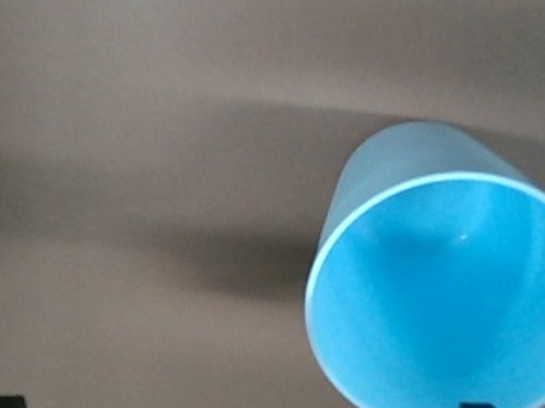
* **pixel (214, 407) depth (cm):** 30.7
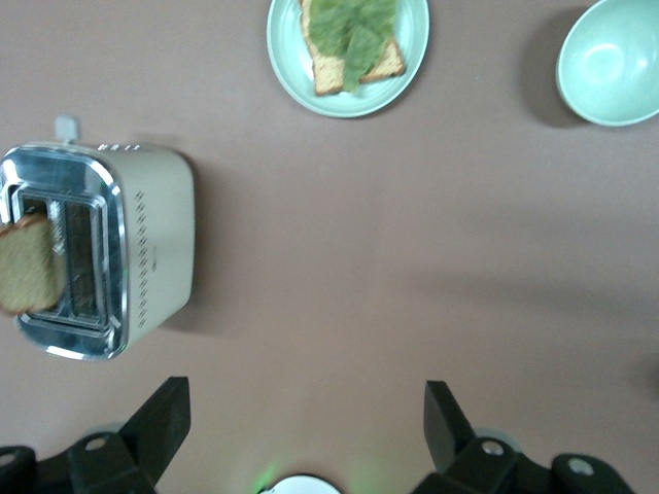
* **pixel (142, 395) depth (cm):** 70.5
